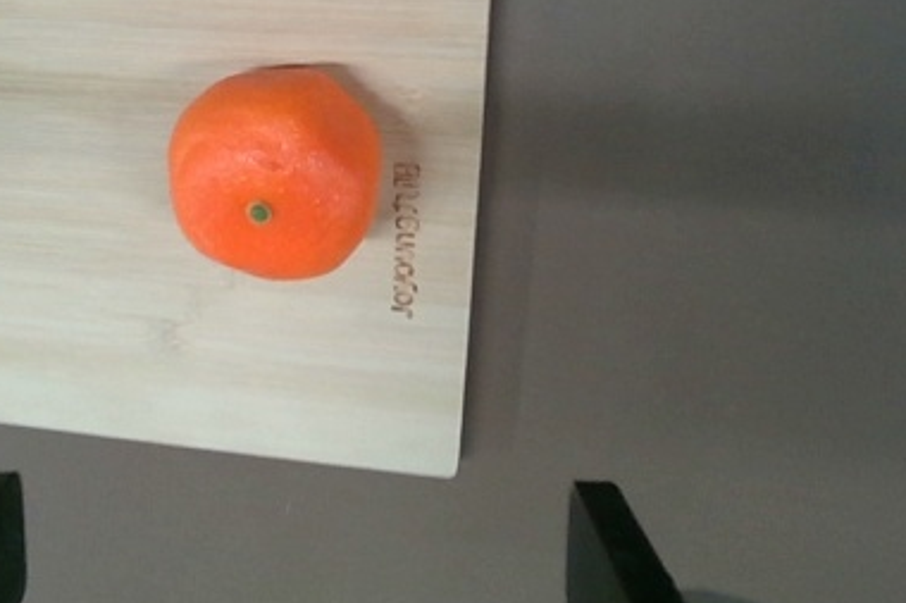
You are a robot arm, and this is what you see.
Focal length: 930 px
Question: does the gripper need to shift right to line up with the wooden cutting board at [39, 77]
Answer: nope

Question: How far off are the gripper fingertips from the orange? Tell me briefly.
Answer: Around 14.8 cm, I'd say.

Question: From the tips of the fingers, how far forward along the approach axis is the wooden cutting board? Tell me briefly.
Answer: About 20.2 cm.

